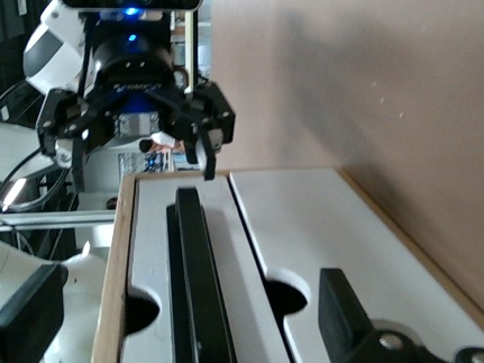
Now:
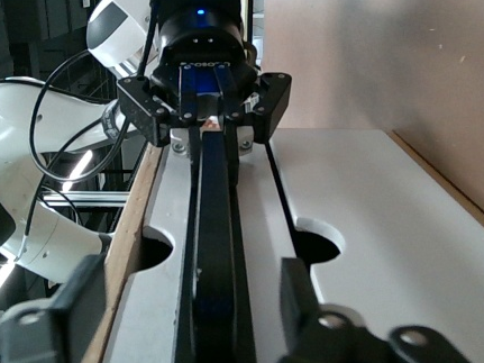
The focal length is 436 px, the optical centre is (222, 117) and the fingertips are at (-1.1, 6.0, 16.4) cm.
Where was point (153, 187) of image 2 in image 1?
[131, 242]
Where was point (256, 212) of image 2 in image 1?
[231, 265]
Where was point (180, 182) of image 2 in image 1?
[157, 236]
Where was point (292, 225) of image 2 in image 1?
[263, 275]
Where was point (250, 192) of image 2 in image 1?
[223, 243]
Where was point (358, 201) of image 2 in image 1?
[318, 247]
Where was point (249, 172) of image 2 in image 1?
[219, 221]
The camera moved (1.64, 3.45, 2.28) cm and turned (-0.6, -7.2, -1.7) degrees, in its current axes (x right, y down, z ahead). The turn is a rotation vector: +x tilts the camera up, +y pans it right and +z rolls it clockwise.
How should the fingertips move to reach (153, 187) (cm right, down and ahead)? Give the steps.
In image 1: (131, 242)
Lens distortion: small
Without the rotation = (131, 242) rotated by (0.6, 7.2, 1.7) degrees = (184, 233)
Parallax in y = 233 - 187 = 46 px
Pixels from centre = 233 - 117 = 116 px
Depth = (focal length * move down - pixels from centre * move ahead) / parallax = (436 * 3.45 - 116 * 2.28) / 46 = (1504.2 - 264.48) / 46 = 1239.72 / 46 = 27.0 cm
Right of the camera = (x - centre x) * depth / focal length = (153 - 222) * 27.0 / 436 = -4.3 cm
Down from the camera = (y - centre y) * depth / focal length = (187 - 117) * 27.0 / 436 = 4.3 cm
Offset = (right, down, depth) - fingertips = (-4.3, 4.3, 27.0) - (-1.1, 6.0, 16.4) = (-3.2, -1.7, 10.6) cm
If I closed now, would that point be between the fingertips? no
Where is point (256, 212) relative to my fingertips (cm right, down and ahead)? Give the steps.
In image 1: (231, 265)
Lens distortion: small
Without the rotation = (231, 265) rotated by (0.6, 7.2, 1.7) degrees = (282, 262)
Parallax in y = 262 - 212 = 50 px
Pixels from centre = 262 - 117 = 145 px
Depth = (focal length * move down - pixels from centre * move ahead) / parallax = (436 * 3.45 - 145 * 2.28) / 50 = (1504.2 - 330.6) / 50 = 1173.6 / 50 = 23.5 cm
Right of the camera = (x - centre x) * depth / focal length = (256 - 222) * 23.5 / 436 = 1.8 cm
Down from the camera = (y - centre y) * depth / focal length = (212 - 117) * 23.5 / 436 = 5.1 cm
Offset = (right, down, depth) - fingertips = (1.8, 5.1, 23.5) - (-1.1, 6.0, 16.4) = (2.9, -0.9, 7.1) cm
If I closed now, would that point be between the fingertips? no
